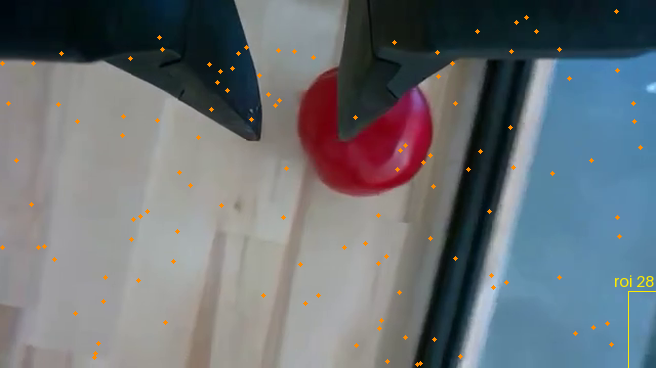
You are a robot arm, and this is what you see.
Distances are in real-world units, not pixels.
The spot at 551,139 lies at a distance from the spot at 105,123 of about 10.7 inches.
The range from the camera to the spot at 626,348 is 9.0 inches.
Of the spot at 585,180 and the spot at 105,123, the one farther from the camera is the spot at 585,180.
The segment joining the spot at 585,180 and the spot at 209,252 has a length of 9.7 inches.
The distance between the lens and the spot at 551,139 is 8.5 inches.
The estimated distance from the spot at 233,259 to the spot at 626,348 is 10.7 inches.
